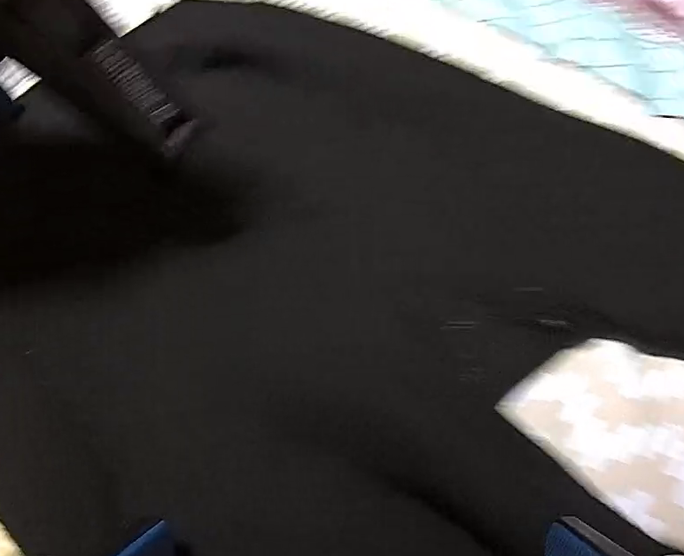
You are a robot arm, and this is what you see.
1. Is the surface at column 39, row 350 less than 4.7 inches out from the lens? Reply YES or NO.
NO
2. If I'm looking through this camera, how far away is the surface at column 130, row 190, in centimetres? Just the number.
22.2
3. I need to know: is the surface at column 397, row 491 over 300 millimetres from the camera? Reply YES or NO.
NO
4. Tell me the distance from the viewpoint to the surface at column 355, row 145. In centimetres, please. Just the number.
25.0
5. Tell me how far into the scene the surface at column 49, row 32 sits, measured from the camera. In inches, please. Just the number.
6.4
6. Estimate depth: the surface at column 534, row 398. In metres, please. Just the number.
0.178
